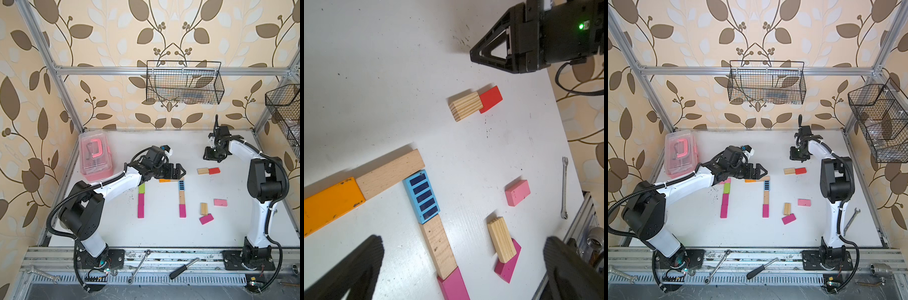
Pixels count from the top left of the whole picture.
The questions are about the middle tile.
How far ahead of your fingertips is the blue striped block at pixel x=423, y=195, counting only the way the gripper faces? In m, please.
0.102 m
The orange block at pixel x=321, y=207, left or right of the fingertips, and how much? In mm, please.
left: 131 mm
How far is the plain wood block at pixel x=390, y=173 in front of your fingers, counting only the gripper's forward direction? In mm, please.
97 mm
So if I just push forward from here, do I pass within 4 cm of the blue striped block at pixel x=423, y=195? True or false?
false
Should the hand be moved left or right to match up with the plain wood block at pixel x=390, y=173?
left
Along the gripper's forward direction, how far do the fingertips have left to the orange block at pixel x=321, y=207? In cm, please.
5.1 cm
